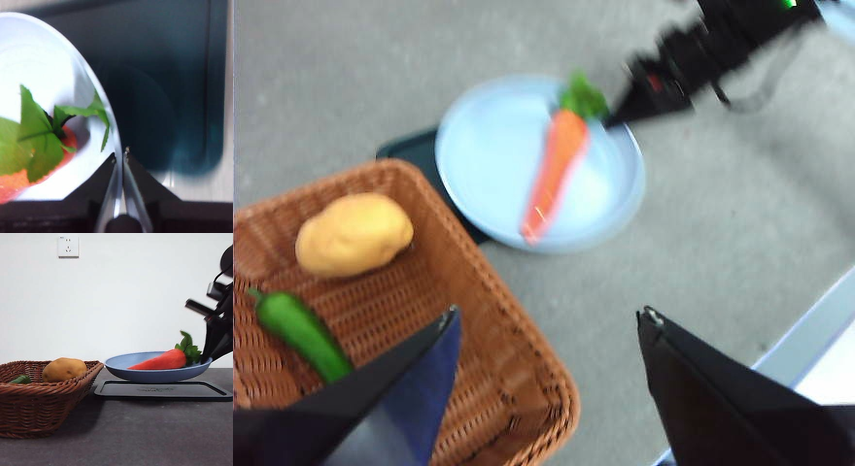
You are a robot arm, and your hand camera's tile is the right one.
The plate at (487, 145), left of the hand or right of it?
left

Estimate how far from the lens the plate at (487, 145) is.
52.1 cm

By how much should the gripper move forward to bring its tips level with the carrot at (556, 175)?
36.6 cm

